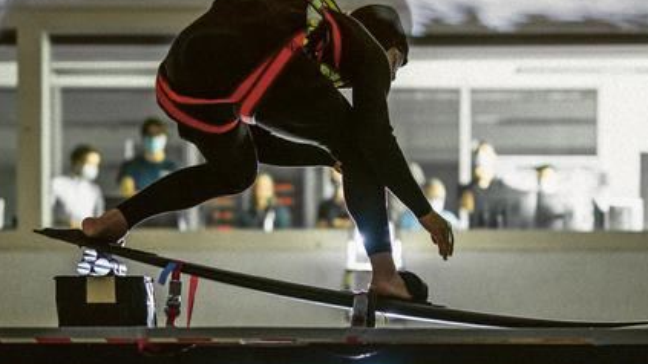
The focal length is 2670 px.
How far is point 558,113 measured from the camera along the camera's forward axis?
1669 cm

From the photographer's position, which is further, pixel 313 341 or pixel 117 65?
pixel 117 65

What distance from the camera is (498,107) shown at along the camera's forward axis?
16.8 m

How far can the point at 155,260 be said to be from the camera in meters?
8.45

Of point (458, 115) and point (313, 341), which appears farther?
point (458, 115)

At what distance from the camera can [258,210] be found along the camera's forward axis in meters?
16.5

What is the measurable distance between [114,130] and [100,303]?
9.34m

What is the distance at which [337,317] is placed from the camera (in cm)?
1507

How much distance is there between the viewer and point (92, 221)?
8442mm

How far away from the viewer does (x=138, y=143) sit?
17885 millimetres

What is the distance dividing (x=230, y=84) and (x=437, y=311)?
93 cm

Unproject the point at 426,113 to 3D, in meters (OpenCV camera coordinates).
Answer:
(0.66, -0.44, 17.14)

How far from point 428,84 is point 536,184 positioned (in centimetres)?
93

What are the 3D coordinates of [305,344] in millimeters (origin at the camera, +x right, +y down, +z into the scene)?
(-57, 504, 8258)

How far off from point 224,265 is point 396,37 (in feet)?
23.8

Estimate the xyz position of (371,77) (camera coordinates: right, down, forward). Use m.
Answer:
(0.14, -0.30, 7.72)

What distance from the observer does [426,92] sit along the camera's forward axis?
55.2ft

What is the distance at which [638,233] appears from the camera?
1535 cm

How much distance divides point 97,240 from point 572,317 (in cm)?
716

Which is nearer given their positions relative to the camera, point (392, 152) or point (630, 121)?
point (392, 152)

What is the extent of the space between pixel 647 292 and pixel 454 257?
112 cm
